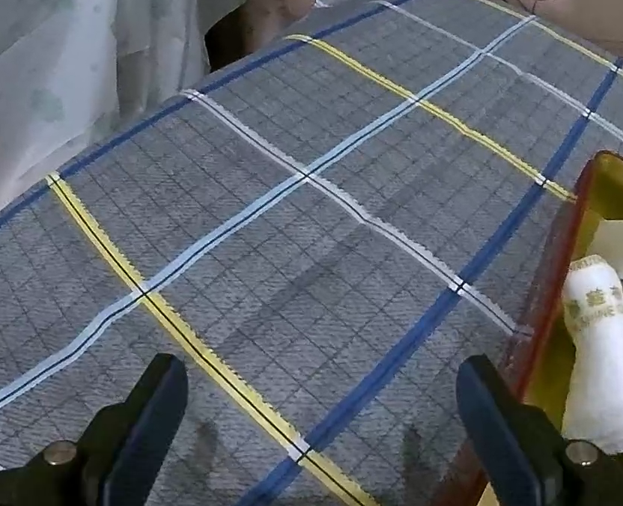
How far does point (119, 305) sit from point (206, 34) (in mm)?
757

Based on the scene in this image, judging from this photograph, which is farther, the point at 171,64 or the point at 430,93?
the point at 171,64

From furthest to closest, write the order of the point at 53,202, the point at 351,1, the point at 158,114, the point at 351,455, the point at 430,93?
the point at 351,1
the point at 430,93
the point at 158,114
the point at 53,202
the point at 351,455

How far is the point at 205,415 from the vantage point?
0.176 metres

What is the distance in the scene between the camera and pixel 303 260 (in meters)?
0.221

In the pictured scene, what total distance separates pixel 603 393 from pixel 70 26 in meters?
0.688

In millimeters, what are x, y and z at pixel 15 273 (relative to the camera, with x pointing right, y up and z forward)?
(-156, -12, 206)

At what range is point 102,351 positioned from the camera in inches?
7.39

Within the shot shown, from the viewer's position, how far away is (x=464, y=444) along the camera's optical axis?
168 millimetres

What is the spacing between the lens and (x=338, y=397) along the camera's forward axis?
0.183 metres

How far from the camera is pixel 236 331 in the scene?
0.198 metres

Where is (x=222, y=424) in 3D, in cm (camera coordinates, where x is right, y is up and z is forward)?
(-3.6, -6.9, 17.4)

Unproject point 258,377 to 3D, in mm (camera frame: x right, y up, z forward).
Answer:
(-22, -52, 186)

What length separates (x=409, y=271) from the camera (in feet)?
0.722

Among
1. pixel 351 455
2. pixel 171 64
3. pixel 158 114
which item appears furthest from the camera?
pixel 171 64

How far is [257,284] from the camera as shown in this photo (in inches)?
8.33

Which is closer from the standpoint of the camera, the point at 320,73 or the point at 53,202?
the point at 53,202

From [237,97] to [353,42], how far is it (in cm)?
11.7

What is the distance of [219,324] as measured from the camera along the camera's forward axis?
0.199m

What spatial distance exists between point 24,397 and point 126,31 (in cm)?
58.7

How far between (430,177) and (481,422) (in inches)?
7.40

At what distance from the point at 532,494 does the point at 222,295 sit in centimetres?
16.4

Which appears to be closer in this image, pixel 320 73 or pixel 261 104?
pixel 261 104
